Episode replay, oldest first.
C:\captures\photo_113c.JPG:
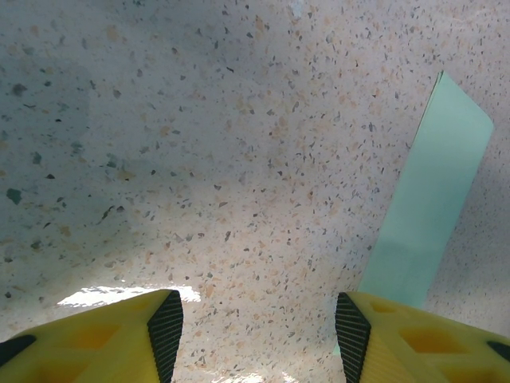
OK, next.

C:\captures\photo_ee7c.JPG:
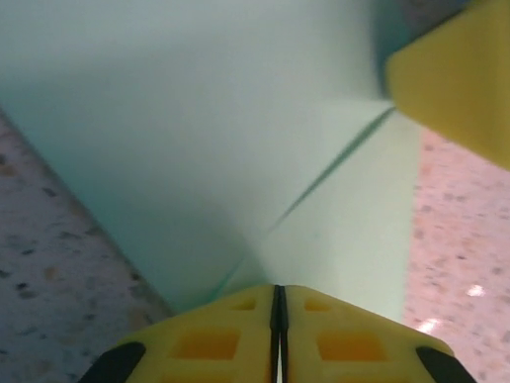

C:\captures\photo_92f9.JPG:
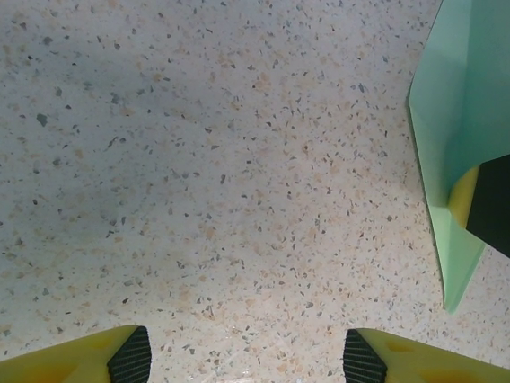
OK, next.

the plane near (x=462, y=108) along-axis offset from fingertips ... 17 cm
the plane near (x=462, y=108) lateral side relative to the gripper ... right
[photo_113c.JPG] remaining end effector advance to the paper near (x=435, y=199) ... 13 cm
